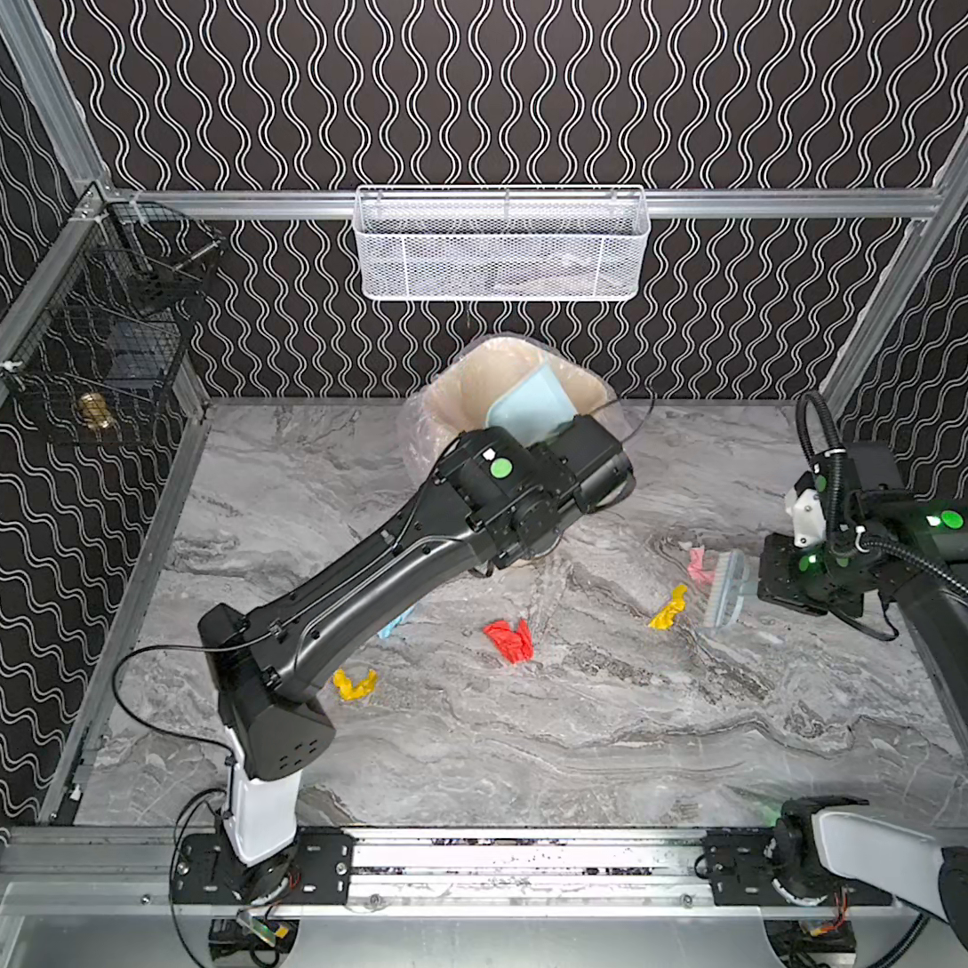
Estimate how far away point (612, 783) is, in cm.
82.3
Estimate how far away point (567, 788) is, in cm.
81.8
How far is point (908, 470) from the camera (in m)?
1.03
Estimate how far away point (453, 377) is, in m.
0.91
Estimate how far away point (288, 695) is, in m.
0.44
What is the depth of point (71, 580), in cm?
90.5
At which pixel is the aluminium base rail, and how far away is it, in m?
(44, 871), 0.771 m
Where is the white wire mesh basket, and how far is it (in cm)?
(484, 244), 104.4 cm
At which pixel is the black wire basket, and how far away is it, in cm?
(100, 346), 94.1 cm
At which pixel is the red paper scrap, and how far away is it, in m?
(515, 643), 0.911 m
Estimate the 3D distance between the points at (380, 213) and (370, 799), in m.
0.78
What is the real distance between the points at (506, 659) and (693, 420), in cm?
58.0
